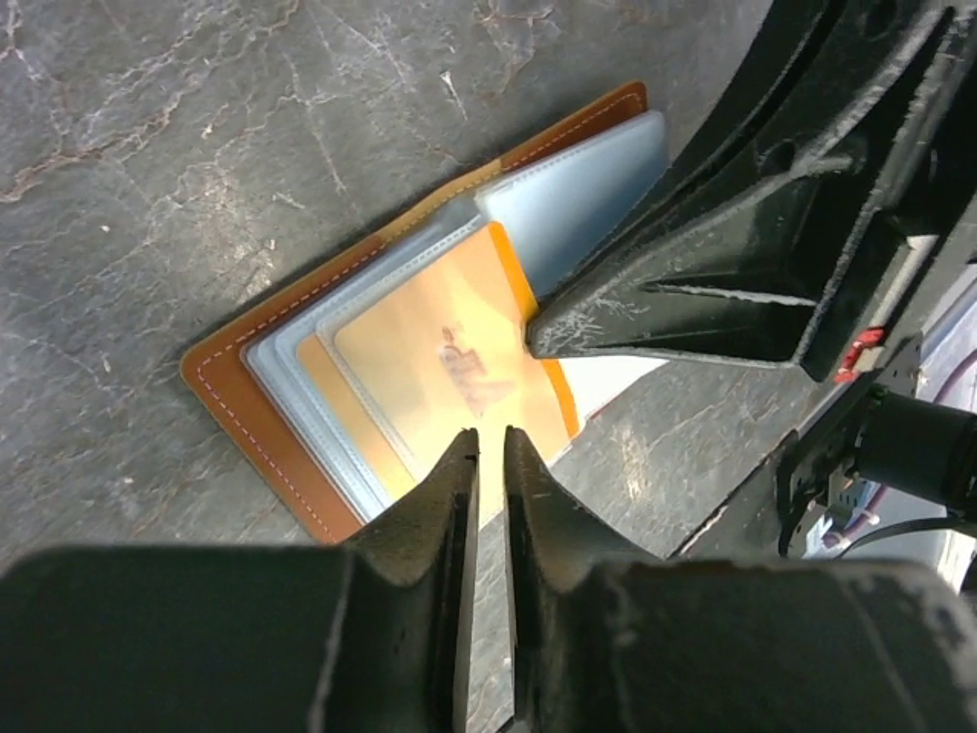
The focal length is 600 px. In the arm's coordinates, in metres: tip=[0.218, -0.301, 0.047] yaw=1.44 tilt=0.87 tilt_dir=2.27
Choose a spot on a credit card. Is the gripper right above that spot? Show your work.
Credit card: at (435, 351)
Spot straight below the gripper: (434, 420)
Gap right in the picture ≈ 0.000 m
Gap up in the picture ≈ 0.020 m
Picture right, in the arm's axes = (cos(yaw), sin(yaw)) = (cos(1.44), sin(1.44)) = (0.130, 0.991)
Picture up, in the arm's axes = (-sin(yaw), cos(yaw)) = (-0.991, 0.130)
Move = gap right × picture right + gap up × picture up = 0.000 × (0.130, 0.991) + 0.020 × (-0.991, 0.130) = (-0.020, 0.003) m
Goal = tip + move = (0.218, -0.301) + (-0.020, 0.003) = (0.198, -0.298) m
Distance to move = √((-0.020)² + 0.003²) = 0.02022 m
Lined up (within 0.02 m)? 0.02022 ≥ 0.02, so no
